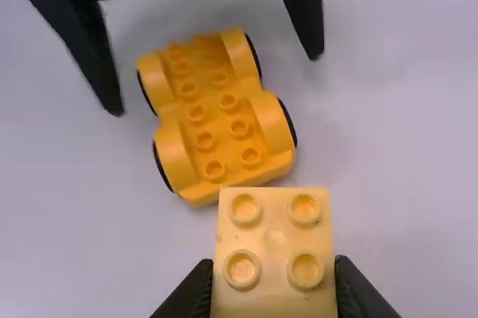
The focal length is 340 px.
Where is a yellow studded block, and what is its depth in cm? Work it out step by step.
Pixel: (274, 288)
Edge pixels: (213, 270), (333, 270)
Apparent size = 333 − 213 = 120 px
Physical size ≈ 3.2 cm
Depth = focal length × physical size ÷ apparent size = 340 × 3.2 ÷ 120 = 9.1 cm
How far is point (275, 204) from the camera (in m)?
0.096
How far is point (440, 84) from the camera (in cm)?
17.9
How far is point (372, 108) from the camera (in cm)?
17.5
